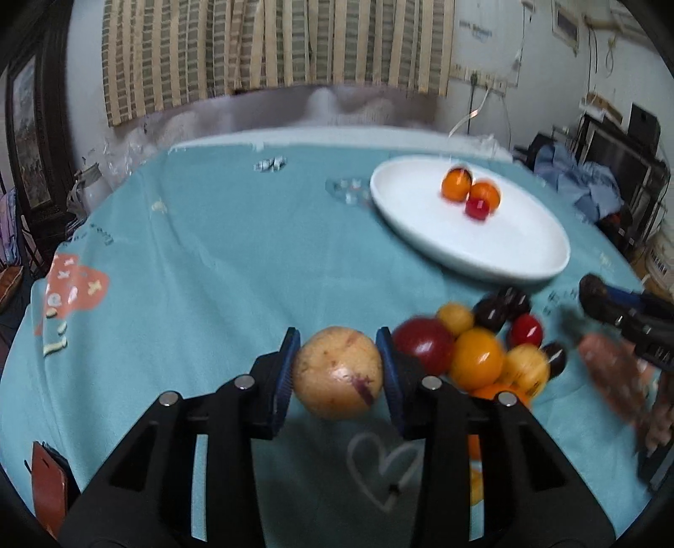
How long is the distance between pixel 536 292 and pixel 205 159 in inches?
21.26

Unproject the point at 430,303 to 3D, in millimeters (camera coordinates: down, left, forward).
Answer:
(28, -73, 192)

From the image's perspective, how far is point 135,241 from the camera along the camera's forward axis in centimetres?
23.0

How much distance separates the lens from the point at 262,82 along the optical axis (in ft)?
2.262

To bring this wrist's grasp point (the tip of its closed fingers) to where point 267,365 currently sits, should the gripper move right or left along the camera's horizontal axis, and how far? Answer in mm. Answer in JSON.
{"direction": "left", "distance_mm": 25}

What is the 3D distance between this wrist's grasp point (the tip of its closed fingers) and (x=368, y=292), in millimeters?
74

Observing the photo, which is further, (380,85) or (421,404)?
(380,85)

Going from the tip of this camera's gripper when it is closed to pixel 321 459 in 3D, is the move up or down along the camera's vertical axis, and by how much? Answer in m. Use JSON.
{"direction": "down", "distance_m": 0.068}

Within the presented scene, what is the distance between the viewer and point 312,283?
0.669 feet

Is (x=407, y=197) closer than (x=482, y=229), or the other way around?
(x=482, y=229)

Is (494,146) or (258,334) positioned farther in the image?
(494,146)

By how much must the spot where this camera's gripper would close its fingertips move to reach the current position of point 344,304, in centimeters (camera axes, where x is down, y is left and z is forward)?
(-0.7, -0.6, 6.0)

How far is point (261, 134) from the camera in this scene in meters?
0.535

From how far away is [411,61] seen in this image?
676mm

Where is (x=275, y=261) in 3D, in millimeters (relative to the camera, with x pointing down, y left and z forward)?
(-5, 53, 220)

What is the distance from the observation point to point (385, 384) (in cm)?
9.2

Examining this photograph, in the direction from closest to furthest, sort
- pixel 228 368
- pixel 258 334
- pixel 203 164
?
pixel 228 368 < pixel 258 334 < pixel 203 164

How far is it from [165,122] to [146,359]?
1.154m

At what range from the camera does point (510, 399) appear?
0.061 meters

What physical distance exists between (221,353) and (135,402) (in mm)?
77

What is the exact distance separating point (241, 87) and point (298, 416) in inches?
37.47

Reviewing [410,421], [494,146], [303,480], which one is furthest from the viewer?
[494,146]

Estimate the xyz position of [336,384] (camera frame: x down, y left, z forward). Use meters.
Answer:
(0.043, 0.000, 0.087)

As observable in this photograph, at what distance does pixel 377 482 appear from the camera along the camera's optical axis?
0.332 feet

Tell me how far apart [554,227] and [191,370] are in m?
0.410

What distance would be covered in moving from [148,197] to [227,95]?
2.144 ft

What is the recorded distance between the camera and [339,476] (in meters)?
0.104
